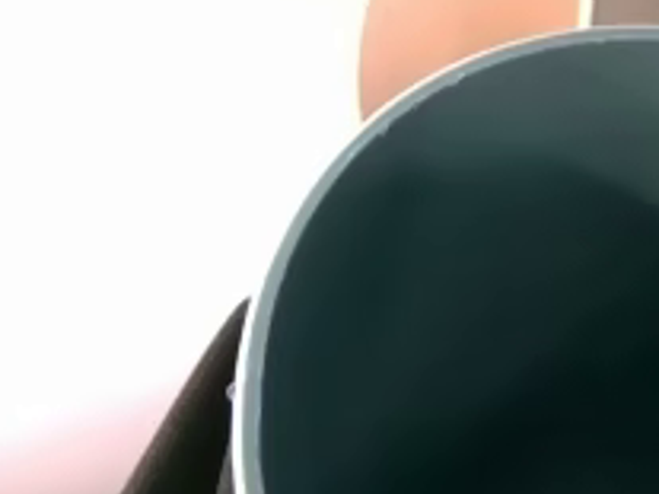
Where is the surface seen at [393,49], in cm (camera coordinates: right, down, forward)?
(1.7, -4.9, 26.6)

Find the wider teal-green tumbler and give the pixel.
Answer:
(654,466)

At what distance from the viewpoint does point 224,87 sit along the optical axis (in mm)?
402

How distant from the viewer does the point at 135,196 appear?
1.390ft

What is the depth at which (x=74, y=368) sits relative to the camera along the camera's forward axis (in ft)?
1.572

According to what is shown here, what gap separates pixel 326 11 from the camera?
1.282 feet

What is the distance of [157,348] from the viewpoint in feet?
1.594

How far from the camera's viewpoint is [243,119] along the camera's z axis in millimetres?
415

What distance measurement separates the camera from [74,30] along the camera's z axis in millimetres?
368

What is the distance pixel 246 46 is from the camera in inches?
15.45
